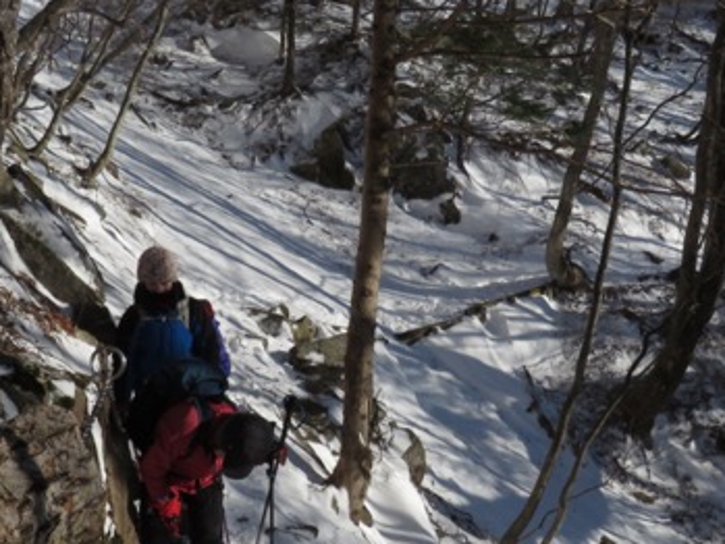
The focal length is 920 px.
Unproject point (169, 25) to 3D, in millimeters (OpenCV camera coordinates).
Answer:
(-4424, -5504, 21952)

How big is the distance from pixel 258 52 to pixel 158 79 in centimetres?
261

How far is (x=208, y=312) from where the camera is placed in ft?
16.8

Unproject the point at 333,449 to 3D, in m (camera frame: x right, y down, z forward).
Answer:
(-0.27, 1.67, 8.45)

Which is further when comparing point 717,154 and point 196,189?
point 196,189

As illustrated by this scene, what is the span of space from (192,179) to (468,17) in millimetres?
9182

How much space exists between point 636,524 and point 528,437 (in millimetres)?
1801

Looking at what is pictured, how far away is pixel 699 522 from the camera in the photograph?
11.8 meters

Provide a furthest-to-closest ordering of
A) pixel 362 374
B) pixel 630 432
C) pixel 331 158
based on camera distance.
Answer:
pixel 331 158 > pixel 630 432 > pixel 362 374

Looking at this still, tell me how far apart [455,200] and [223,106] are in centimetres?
561

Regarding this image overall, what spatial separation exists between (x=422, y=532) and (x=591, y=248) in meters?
8.86

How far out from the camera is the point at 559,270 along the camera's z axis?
48.5 ft

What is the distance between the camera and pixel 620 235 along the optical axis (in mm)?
16330

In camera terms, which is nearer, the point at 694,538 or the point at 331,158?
the point at 694,538

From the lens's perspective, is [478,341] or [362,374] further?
[478,341]

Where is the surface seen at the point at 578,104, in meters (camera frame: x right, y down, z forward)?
(4.34, -3.27, 19.28)

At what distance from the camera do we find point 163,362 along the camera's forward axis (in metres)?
4.75

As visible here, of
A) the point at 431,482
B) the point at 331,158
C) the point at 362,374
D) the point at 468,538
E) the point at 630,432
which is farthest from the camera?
the point at 331,158

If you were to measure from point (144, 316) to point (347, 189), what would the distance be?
12842 mm

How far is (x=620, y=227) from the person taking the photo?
16455 mm

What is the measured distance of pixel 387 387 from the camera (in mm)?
11695

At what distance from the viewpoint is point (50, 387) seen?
374 centimetres

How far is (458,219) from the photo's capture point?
1691 centimetres
